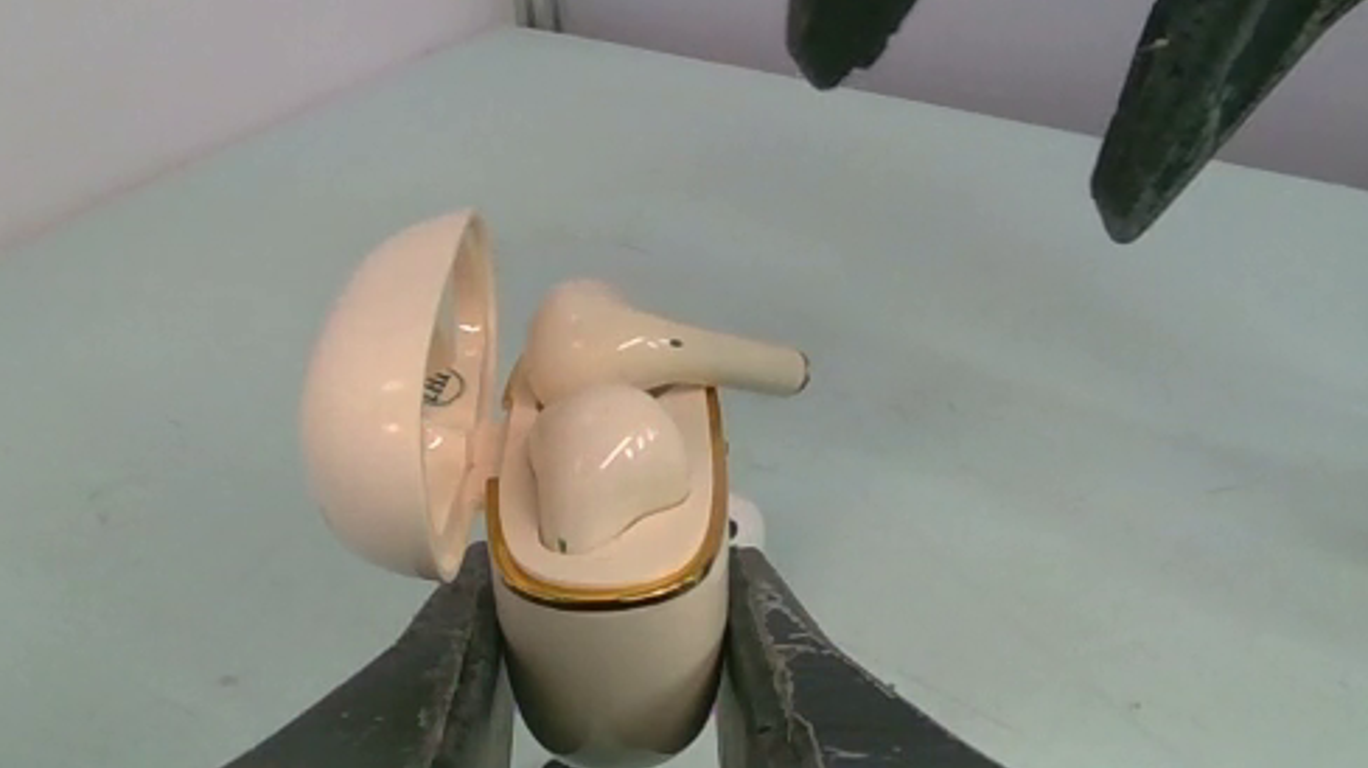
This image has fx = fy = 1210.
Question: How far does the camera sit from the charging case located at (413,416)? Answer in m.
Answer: about 0.101 meters

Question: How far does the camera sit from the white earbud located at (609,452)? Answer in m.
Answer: about 0.109 meters

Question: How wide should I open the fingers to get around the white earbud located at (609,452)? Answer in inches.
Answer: about 0.6 inches

